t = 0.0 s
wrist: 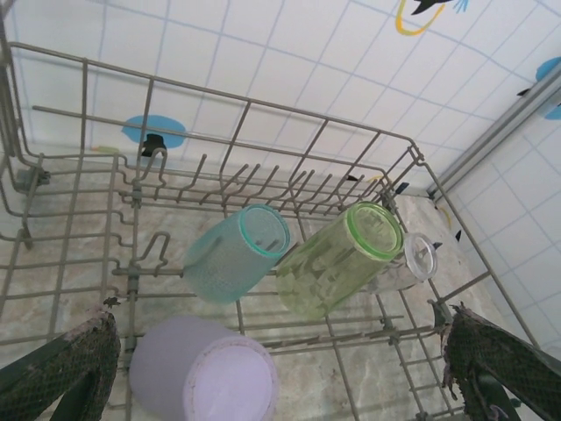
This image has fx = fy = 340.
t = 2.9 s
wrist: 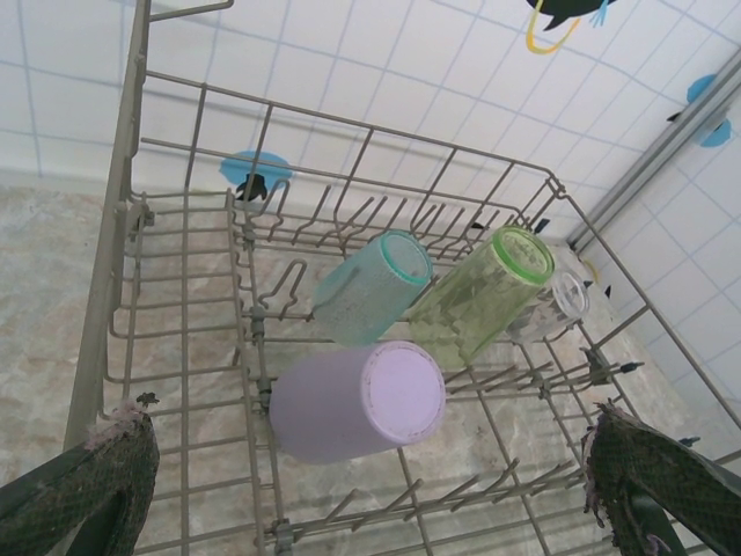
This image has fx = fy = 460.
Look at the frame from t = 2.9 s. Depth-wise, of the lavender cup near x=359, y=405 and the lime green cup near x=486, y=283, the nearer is the lavender cup.
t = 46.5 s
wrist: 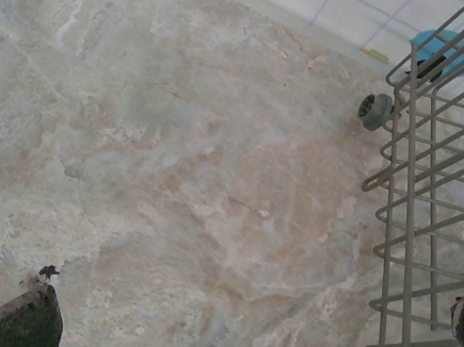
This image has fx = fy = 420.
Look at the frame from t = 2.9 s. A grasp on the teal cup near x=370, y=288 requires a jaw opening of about 2.7 in.
